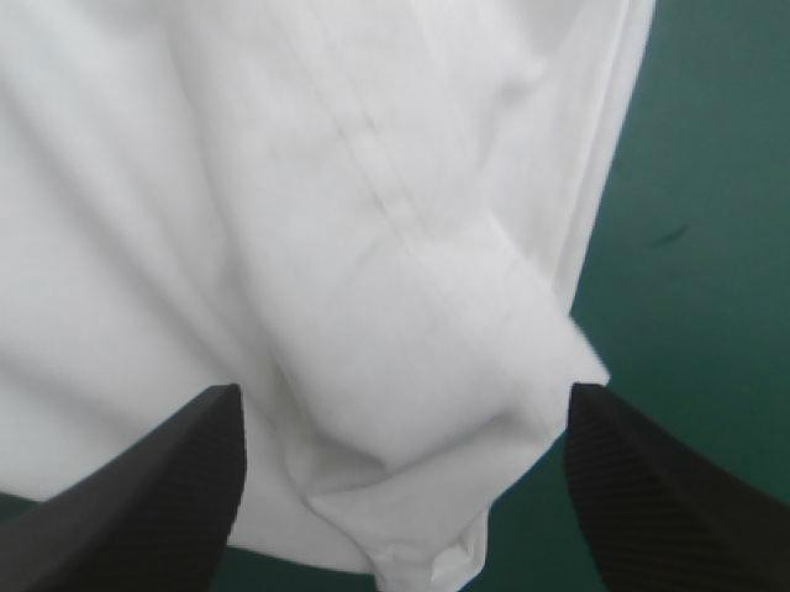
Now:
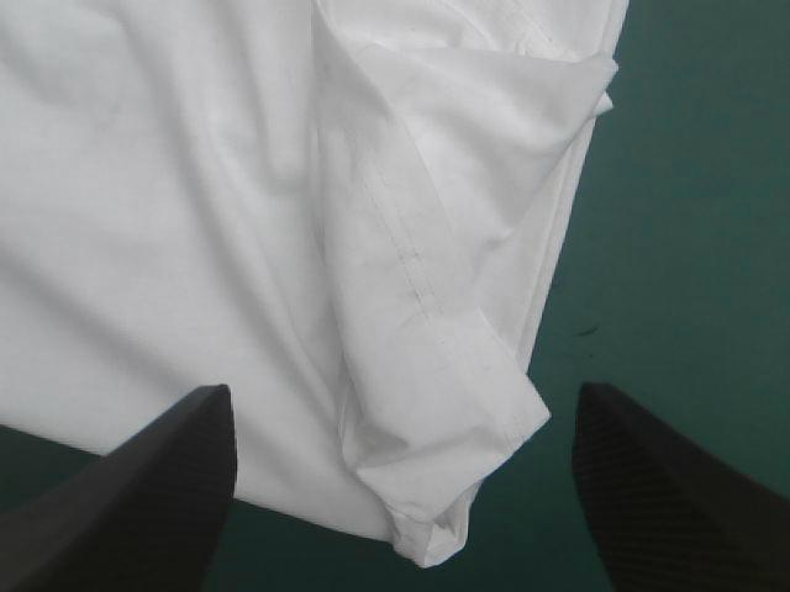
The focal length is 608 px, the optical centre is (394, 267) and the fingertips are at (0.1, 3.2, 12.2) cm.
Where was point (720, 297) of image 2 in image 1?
out of view
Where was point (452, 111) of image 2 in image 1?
out of view
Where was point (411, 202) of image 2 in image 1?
[349, 12]
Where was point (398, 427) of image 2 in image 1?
[363, 436]
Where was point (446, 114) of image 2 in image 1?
out of view
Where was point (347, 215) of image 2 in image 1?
[223, 49]
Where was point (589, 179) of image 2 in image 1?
out of view
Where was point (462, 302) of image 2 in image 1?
[462, 208]
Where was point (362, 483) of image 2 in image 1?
[320, 515]
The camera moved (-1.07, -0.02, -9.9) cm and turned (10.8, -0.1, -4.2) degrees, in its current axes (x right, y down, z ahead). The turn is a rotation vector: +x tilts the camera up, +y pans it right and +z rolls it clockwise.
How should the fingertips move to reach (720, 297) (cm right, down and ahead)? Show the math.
In image 1: out of view, so can't triangulate
Estimated depth ~ 24.6 cm
Right of the camera ~ 13.0 cm
Down from the camera ~ 1.2 cm
Offset = (right, down, depth) - fingertips = (13.0, 1.2, 24.6) - (0.1, 3.2, 12.2) = (12.9, -2.0, 12.4) cm
Is that point where the fingertips would close? no
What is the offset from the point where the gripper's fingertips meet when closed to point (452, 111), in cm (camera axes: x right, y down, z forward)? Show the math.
In image 1: out of view, so can't triangulate
Estimated depth ~ 23.4 cm
Right of the camera = (x - centre x) * depth / focal length = (452 - 394) * 23.4 / 608 = 2.2 cm
Down from the camera = (y - centre y) * depth / focal length = (111 - 267) * 23.4 / 608 = -6.0 cm
Offset = (right, down, depth) - fingertips = (2.2, -6.0, 23.4) - (0.1, 3.2, 12.2) = (2.1, -9.2, 11.2) cm
Is that point where the fingertips would close? no
